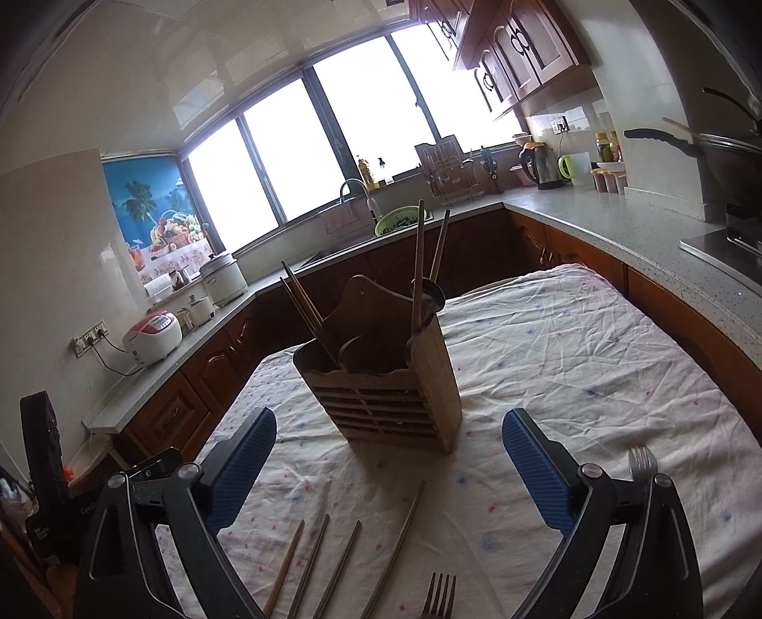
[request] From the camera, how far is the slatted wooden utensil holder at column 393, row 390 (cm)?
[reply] 26.8
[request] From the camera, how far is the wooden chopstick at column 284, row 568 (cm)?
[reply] 20.4
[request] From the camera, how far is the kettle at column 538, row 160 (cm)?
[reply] 111.8
